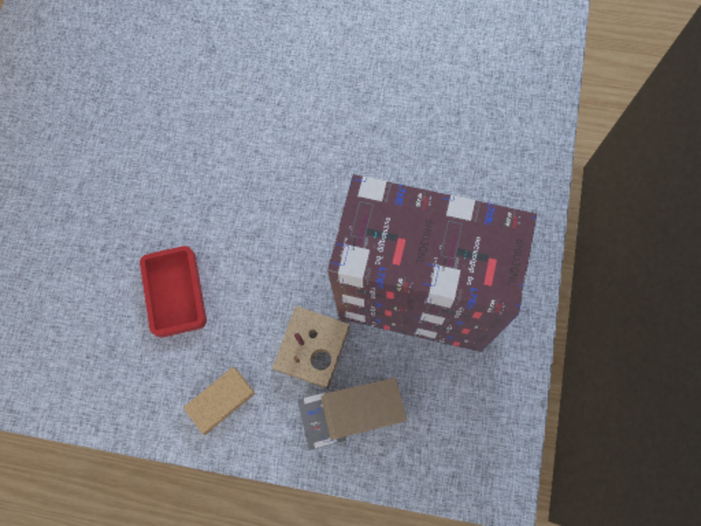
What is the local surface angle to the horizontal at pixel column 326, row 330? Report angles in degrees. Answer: 0
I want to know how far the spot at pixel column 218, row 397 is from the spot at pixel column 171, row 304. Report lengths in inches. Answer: 5.6
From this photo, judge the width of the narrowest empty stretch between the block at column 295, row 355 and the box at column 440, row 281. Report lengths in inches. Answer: 0.2
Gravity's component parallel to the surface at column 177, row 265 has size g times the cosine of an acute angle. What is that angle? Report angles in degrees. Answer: 89
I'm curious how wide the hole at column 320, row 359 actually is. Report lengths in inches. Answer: 1.0
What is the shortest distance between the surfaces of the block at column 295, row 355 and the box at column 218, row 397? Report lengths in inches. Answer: 1.4
